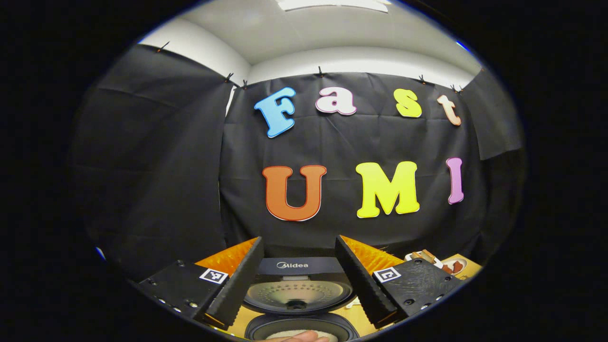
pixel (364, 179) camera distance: 0.662 m
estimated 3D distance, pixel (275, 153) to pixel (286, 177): 0.155 m
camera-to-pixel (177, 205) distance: 0.479 m
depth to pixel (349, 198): 0.656 m
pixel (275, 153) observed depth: 0.743 m
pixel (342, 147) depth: 0.697 m
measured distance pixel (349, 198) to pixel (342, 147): 0.275 m
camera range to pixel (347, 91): 0.724 m
